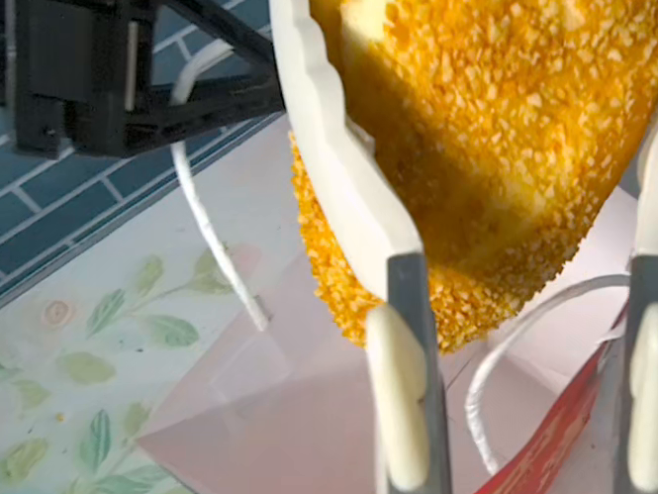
depth from camera for the spot at pixel (454,201)
(in metres) Answer in JSON. -> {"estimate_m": 0.138}
depth from camera for the spot at pixel (151,326)
(in metres) Answer in JSON. -> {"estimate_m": 0.659}
depth from camera for the spot at pixel (132,425)
(in metres) Answer in JSON. -> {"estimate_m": 0.610}
depth from camera for the spot at pixel (47,79)
(in metres) Answer in JSON. -> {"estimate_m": 0.245}
depth from camera for the spot at pixel (141,57)
(in metres) Answer in JSON. -> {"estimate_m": 0.256}
